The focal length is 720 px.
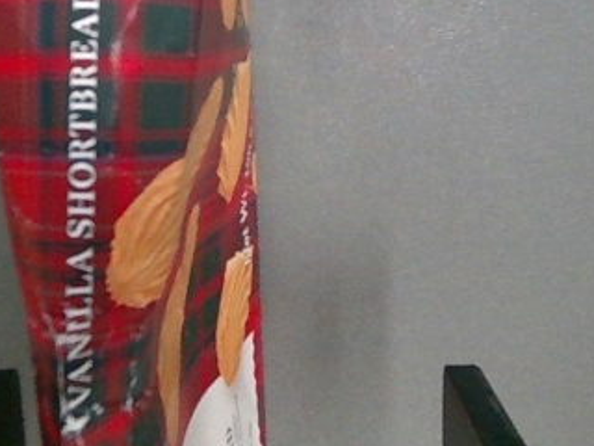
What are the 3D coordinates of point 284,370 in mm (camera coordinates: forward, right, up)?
(243, -4, -48)

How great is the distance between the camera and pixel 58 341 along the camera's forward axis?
4.68 inches

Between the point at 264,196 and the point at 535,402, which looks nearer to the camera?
the point at 264,196

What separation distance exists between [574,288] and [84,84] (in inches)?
7.25

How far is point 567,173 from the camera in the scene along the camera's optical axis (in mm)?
232

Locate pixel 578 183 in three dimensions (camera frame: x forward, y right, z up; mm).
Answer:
(233, 90, 13)

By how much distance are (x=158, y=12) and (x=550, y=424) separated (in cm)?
20.2

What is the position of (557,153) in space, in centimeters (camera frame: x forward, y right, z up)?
(23.0, 8.3, 2.2)

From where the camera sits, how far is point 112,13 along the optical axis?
0.113 meters

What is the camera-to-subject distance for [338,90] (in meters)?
0.222

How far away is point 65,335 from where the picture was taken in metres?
0.119

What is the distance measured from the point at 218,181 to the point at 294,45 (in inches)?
2.41

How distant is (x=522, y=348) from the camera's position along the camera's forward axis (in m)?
0.245

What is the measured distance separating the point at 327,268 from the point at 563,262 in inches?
3.04

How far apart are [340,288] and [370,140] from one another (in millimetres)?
49

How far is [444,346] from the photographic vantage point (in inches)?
9.60

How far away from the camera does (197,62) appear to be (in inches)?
4.92

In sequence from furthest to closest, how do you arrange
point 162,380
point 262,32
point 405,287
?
1. point 405,287
2. point 262,32
3. point 162,380

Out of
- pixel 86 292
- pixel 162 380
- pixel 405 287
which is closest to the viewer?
pixel 86 292

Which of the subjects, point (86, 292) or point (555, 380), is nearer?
point (86, 292)

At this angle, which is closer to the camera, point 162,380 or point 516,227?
point 162,380

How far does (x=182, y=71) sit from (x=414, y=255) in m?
0.133

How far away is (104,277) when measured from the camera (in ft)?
0.394
